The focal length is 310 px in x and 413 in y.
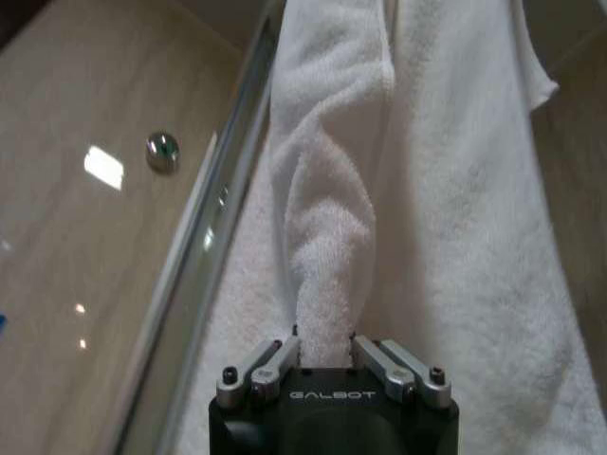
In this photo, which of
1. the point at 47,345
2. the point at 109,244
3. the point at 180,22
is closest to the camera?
the point at 47,345

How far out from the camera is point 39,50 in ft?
2.53

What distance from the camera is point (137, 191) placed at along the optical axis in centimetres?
76.5

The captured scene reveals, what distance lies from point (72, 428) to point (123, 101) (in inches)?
23.28

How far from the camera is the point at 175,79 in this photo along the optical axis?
36.40 inches

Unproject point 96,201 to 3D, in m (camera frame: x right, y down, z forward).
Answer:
(-0.481, -0.052, 0.707)

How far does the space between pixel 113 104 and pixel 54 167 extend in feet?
0.62

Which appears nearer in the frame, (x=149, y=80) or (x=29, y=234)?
(x=29, y=234)

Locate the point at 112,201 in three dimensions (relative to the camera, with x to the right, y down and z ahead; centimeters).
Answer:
(-45.5, -5.3, 72.5)

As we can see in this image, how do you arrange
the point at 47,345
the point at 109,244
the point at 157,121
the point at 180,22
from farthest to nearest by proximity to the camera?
the point at 180,22 > the point at 157,121 > the point at 109,244 > the point at 47,345

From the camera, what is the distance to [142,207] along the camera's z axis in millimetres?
765

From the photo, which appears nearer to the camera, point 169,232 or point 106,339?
point 106,339

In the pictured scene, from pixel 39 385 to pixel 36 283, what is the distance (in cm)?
14.9

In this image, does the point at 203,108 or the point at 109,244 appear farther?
the point at 203,108

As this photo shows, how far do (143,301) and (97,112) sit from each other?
0.39 metres

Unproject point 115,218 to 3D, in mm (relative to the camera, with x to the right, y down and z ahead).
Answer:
(-445, -23, 720)

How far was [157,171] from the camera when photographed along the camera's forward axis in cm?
81.7

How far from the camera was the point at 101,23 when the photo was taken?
0.86 meters

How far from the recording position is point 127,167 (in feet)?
2.52

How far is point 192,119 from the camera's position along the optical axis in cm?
92.4

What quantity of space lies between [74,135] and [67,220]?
16.8 cm

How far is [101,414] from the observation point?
0.60 m

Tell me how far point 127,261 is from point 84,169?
0.19 m
